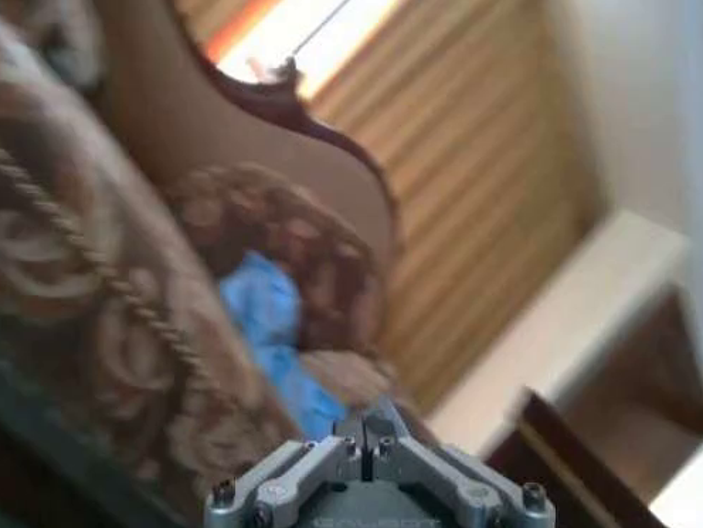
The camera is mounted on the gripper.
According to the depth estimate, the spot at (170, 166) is 4.6 feet from the camera.
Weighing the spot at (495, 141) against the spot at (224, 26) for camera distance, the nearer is the spot at (224, 26).
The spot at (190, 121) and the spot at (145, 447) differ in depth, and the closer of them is the spot at (145, 447).
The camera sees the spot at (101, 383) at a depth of 2.2 feet.
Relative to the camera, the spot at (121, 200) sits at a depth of 2.3 feet.
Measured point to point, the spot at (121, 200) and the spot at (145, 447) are 1.0 feet apart.
